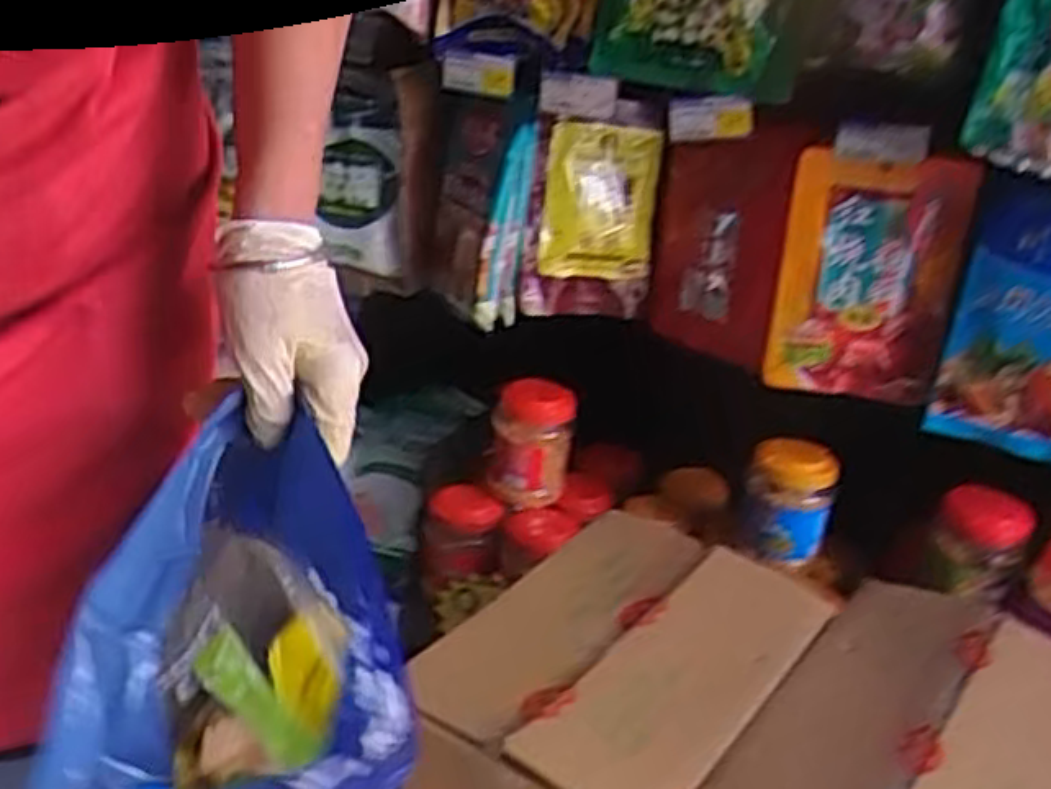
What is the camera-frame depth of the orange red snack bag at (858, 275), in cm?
109.0
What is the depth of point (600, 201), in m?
1.20
